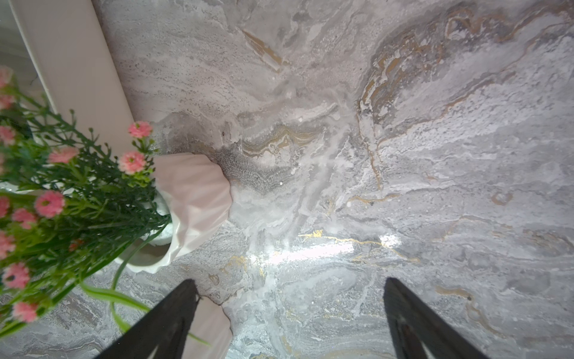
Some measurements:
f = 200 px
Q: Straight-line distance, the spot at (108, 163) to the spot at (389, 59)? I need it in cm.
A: That's roughly 21.6 centimetres.
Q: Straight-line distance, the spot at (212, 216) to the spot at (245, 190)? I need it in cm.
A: That's roughly 4.6 centimetres.
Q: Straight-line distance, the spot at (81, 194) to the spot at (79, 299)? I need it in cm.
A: That's roughly 34.8 centimetres.
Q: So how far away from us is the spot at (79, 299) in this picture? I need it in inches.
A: That's 12.3 inches.
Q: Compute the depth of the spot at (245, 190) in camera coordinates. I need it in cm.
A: I'd say 22.2 centimetres.
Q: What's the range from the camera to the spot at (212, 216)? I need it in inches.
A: 7.4 inches or so.
